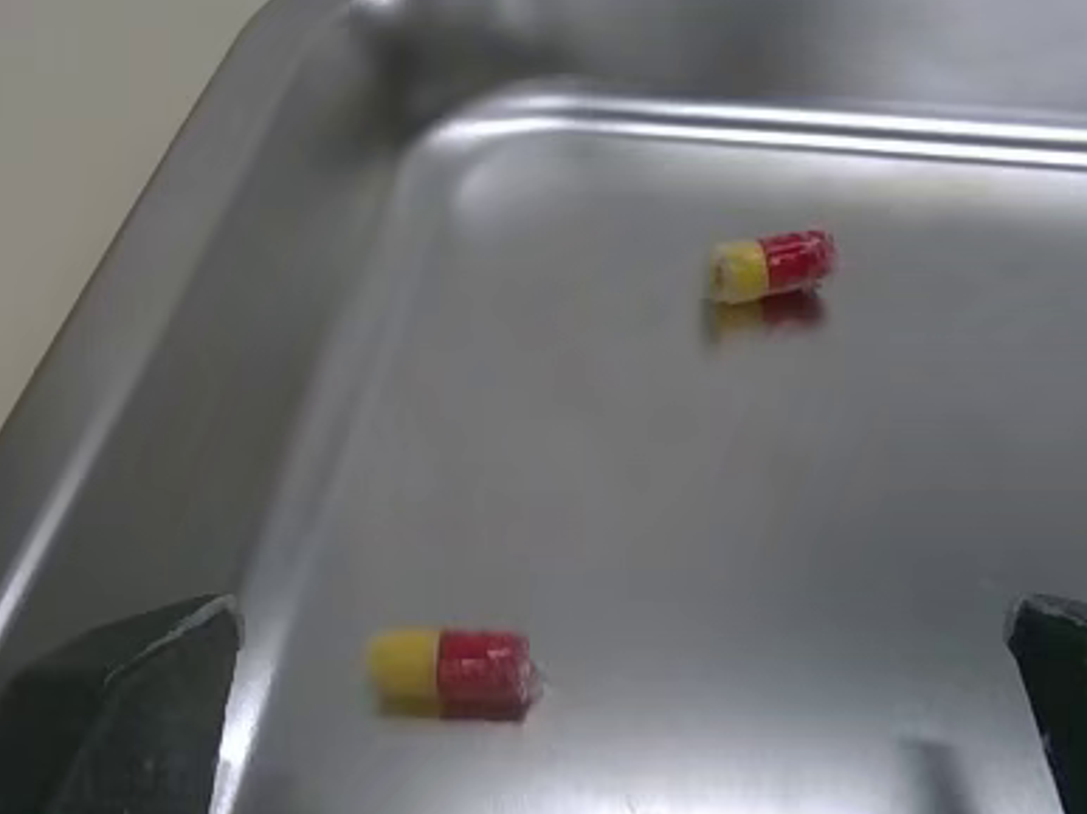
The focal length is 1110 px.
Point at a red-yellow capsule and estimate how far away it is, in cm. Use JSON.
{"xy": [451, 668], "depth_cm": 12.2}
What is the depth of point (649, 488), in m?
0.143
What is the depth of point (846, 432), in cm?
14.7
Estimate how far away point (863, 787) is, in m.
0.118
